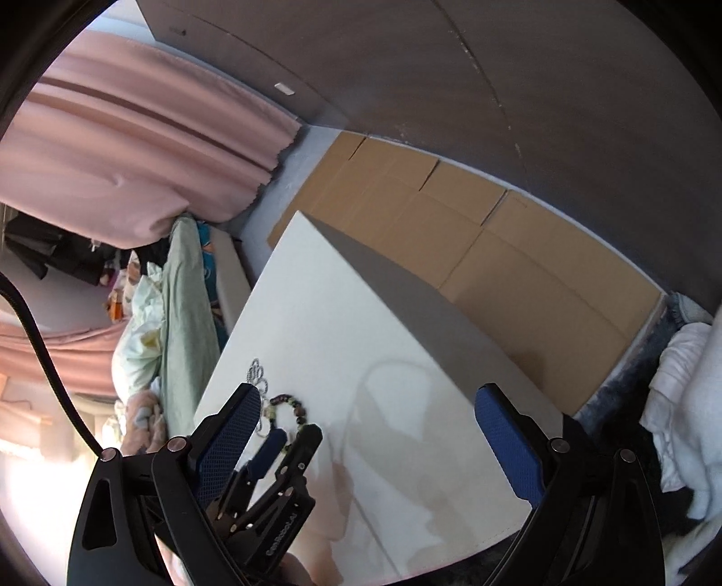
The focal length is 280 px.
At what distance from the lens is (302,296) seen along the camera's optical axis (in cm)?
26.8

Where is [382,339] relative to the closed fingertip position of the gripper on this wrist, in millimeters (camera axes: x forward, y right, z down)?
(63, 11, -16)

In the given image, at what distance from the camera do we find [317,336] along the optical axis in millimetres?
242

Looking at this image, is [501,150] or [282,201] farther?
[282,201]

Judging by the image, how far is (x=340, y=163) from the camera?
1068 millimetres

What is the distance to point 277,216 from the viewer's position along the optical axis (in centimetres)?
132.9

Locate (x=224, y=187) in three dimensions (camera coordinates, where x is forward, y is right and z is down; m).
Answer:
(1.328, -0.798, -0.697)

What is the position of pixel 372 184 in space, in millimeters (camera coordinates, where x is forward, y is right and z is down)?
(907, 27, -440)

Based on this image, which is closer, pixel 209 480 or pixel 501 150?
pixel 209 480

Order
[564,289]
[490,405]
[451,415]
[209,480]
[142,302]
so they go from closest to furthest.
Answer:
[209,480] < [490,405] < [451,415] < [564,289] < [142,302]

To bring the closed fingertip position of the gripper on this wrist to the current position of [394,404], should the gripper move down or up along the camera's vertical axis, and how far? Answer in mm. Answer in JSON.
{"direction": "down", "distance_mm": 26}

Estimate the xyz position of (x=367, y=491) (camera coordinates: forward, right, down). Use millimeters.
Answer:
(173, 2, 133)

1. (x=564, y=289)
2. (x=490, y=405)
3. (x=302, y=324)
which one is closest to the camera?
(x=490, y=405)

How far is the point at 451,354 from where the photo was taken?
18.4 cm

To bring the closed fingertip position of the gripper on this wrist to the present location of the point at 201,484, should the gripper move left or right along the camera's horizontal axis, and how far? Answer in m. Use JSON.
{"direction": "left", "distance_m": 0.050}

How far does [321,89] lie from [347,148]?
35.5 centimetres

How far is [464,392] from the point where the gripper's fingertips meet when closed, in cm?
6.0

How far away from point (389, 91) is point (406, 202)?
345mm

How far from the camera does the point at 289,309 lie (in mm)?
279

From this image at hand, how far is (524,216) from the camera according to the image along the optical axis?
54.5 cm

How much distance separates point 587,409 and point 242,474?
1.855ft

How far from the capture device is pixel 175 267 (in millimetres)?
898

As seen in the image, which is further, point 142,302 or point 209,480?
point 142,302

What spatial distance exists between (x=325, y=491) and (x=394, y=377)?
12.3 cm

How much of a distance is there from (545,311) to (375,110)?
732 millimetres

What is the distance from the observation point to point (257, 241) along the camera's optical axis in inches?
55.71

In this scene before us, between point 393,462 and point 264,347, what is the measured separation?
0.650ft
